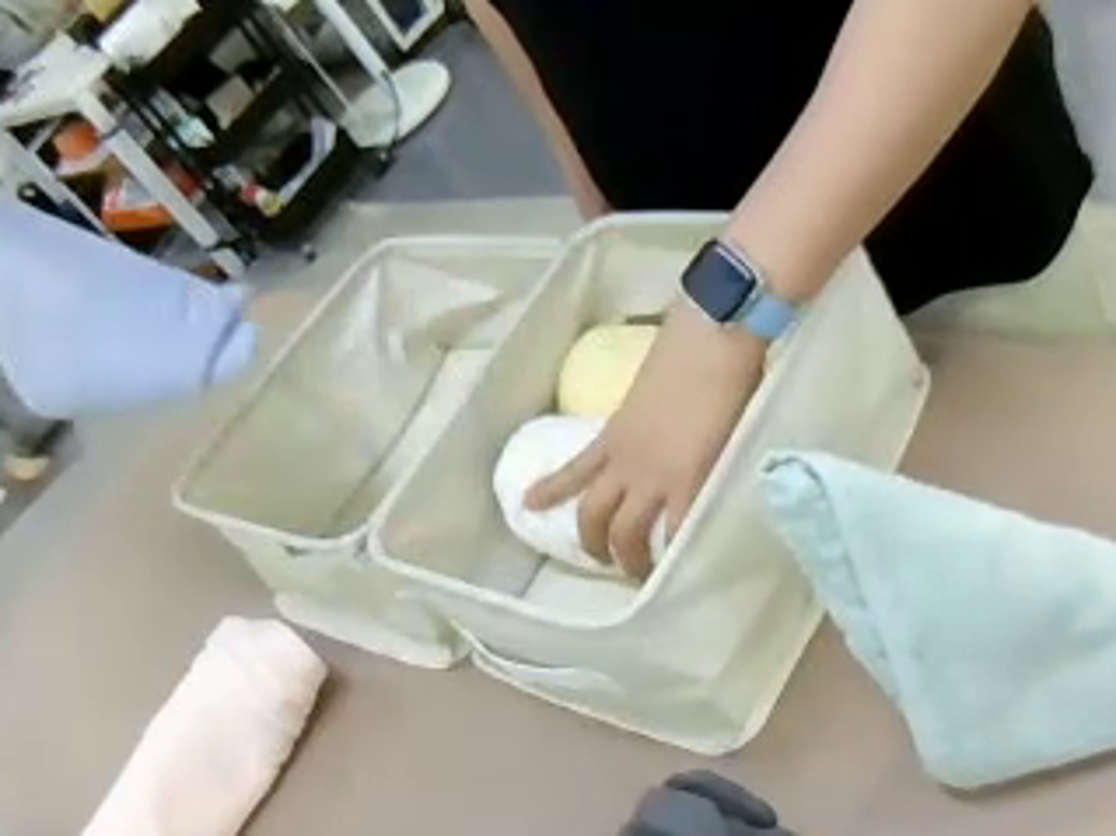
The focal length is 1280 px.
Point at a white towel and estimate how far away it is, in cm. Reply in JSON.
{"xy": [208, 760], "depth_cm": 82.6}
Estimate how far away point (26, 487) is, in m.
3.484
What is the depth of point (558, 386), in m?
0.839
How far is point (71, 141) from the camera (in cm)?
341.4
